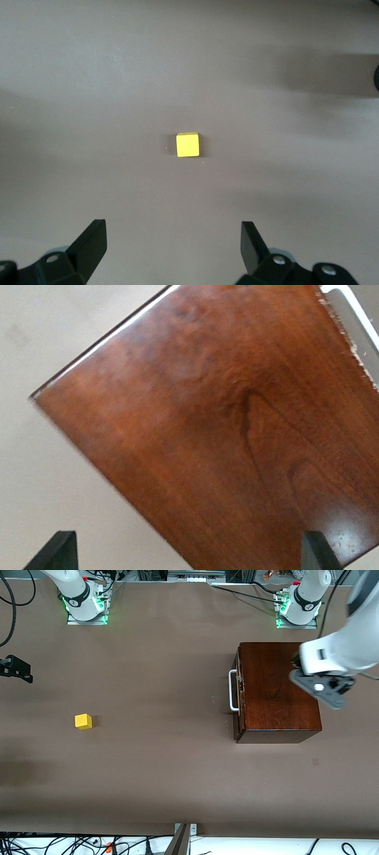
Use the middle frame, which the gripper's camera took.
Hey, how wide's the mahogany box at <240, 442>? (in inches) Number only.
9.9
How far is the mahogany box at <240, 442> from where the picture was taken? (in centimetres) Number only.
36.0
